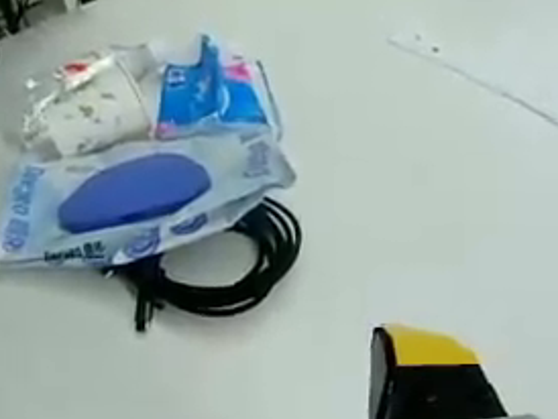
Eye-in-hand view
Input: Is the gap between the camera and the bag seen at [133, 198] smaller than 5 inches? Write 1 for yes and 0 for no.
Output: 0
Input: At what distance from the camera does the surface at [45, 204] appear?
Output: 11.5 inches
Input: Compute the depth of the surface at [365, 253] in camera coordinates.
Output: 11.5 inches
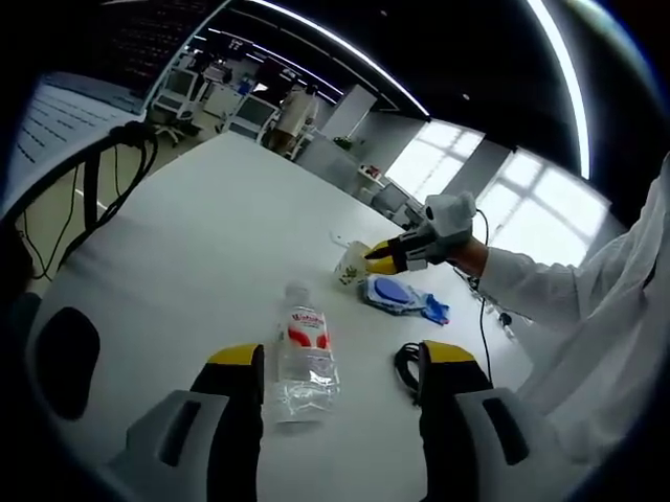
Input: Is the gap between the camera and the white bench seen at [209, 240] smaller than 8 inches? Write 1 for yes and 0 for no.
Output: 0
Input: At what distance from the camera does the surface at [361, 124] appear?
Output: 243.9 inches
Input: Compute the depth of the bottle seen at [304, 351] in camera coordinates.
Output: 7.5 inches
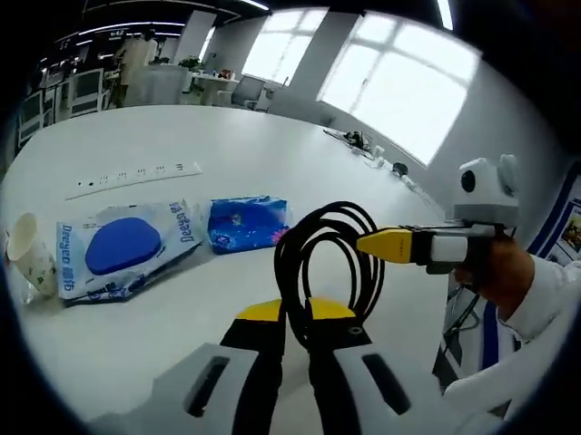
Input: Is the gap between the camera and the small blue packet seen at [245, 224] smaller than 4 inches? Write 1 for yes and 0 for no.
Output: 0
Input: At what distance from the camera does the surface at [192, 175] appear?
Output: 12.8 inches
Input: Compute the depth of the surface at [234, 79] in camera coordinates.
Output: 129.7 inches
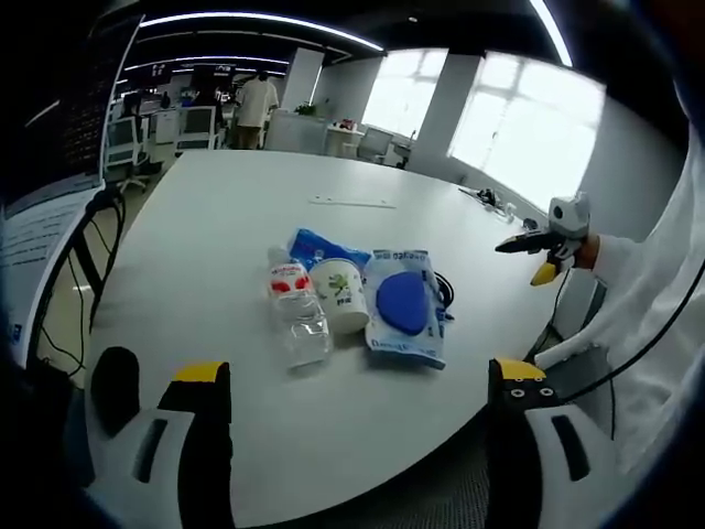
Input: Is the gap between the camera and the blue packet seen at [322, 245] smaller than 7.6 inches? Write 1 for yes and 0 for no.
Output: 0
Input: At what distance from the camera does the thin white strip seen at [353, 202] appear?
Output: 26.3 inches
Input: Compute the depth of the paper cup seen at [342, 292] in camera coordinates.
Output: 10.6 inches
